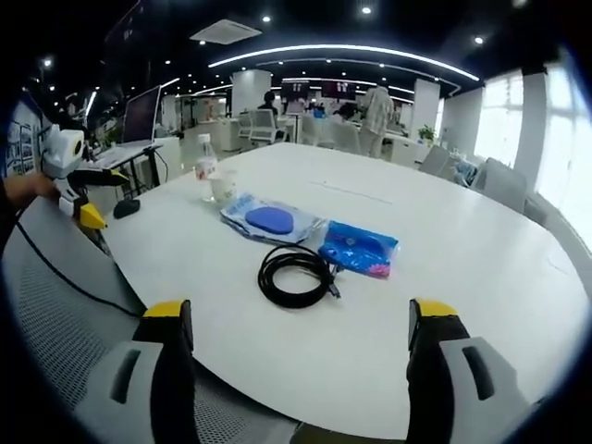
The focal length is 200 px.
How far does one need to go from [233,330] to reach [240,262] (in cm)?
12.8

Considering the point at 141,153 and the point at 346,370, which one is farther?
the point at 141,153

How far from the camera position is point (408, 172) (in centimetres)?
90.2

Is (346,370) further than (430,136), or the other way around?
(430,136)

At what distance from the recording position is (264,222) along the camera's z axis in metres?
0.401

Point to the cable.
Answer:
[296, 273]

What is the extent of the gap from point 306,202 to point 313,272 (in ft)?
0.825

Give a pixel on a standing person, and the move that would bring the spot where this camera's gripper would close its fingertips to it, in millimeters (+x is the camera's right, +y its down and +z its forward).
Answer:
(375, 111), offset (985, -1482, 2049)

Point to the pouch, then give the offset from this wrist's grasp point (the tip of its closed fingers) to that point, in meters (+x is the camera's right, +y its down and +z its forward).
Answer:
[270,219], offset (-0.074, -0.054, 0.284)

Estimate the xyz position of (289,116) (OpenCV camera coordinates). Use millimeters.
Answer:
(-198, -2042, 3500)

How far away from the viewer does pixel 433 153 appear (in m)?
1.314

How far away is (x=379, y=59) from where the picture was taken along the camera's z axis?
11.377 ft

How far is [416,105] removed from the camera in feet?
13.279

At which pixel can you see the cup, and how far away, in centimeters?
(222,186), 42.5 centimeters

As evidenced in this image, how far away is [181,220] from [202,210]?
0.063 m

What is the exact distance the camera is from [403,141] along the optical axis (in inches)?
103.20

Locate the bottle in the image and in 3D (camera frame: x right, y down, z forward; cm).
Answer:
(204, 162), at (-23.8, -14.2, 43.5)

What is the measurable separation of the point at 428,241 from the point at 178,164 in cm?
236.7

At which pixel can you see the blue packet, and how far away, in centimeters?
[359, 249], 33.6 centimeters

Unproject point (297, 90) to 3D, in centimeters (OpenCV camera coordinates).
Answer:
(-5.0, -249.0, 319.2)

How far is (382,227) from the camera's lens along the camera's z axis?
0.435 meters

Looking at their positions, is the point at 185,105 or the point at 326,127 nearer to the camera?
the point at 326,127

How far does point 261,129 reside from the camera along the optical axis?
2.890 metres
